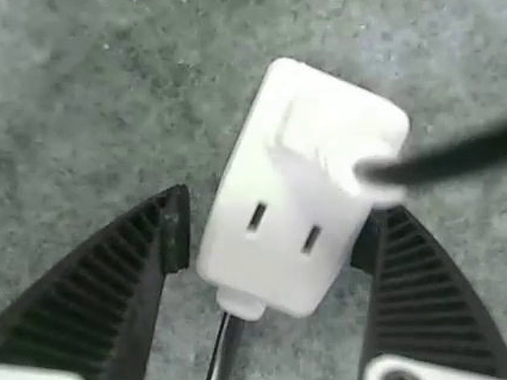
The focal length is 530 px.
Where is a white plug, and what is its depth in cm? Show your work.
Pixel: (290, 209)
Edges: (225, 171), (359, 227)
Span in the image = sqrt((359 - 225)^2 + (227 - 171)^2) = 145 px
Real span: about 3.1 cm
Depth = focal length * real span / span in the image = 530 * 3.1 / 145 = 11.3 cm
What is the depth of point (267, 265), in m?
0.118
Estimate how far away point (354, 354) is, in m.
0.134
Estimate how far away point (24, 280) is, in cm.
13.3
